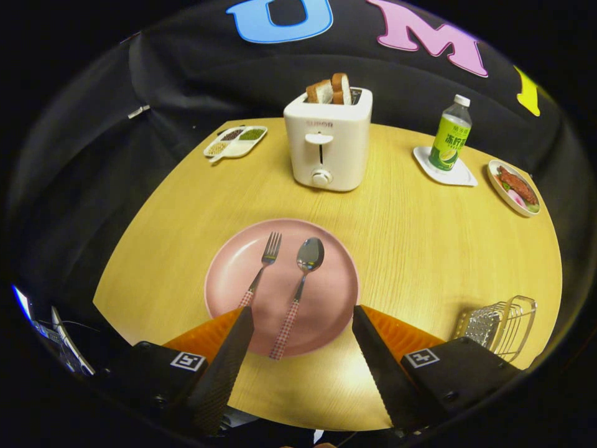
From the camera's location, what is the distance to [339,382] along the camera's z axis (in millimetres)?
171

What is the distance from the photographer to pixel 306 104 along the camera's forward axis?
261 mm

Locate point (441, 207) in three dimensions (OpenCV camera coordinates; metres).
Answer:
(0.259, -0.038, 0.304)

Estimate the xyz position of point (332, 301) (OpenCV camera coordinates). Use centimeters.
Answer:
(4.2, 11.0, 23.4)

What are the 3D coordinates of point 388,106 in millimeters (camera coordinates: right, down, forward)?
(267, -415, 475)

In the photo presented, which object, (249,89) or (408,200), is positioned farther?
(249,89)

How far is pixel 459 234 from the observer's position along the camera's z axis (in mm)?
265

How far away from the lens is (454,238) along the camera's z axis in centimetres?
26.3

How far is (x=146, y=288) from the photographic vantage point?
278 millimetres

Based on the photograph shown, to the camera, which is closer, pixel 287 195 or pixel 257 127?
pixel 287 195

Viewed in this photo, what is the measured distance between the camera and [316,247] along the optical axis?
282 mm

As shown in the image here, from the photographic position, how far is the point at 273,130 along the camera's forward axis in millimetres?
554

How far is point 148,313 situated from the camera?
0.247 meters

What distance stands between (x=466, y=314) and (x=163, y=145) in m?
1.201

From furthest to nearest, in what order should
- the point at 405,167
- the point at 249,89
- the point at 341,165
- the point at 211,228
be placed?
the point at 249,89 > the point at 405,167 > the point at 211,228 > the point at 341,165

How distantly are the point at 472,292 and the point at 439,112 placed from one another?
57.6 cm

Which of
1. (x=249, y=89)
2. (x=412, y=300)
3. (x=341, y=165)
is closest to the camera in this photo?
(x=412, y=300)

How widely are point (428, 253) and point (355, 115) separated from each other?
0.819ft

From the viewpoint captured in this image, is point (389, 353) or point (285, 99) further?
point (285, 99)

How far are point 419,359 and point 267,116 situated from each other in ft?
2.647

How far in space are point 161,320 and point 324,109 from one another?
44.6 centimetres

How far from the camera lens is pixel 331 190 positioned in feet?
1.182

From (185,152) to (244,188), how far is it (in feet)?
2.329
